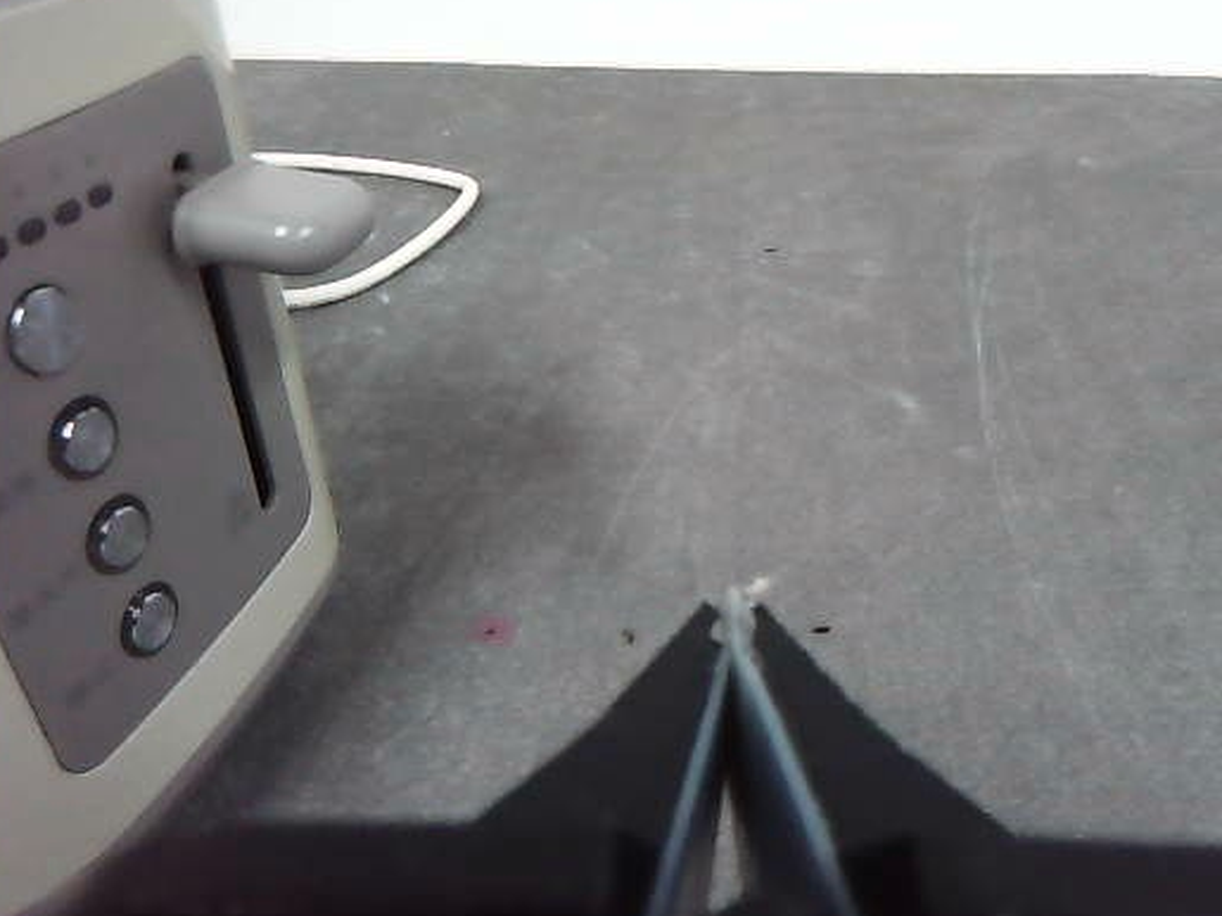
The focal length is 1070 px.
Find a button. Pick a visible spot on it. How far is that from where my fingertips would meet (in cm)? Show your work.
Where the fingertips would meet: pixel (749, 623), depth ≈ 13.4 cm
Button: pixel (43, 323), depth ≈ 17.0 cm
Ahead = object depth − fingertip depth = 17.0 − 13.4 = 3.6 cm
Right of the fingertips ≈ -11.1 cm
Down from the fingertips ≈ -4.1 cm
Total distance = √(ahead² + right² + down²) = √(3.6² + (-11.1)² + (-4.1)²) = 12.4 cm
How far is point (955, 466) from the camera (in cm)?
36.3
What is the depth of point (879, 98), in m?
0.697
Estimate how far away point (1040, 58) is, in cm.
74.6
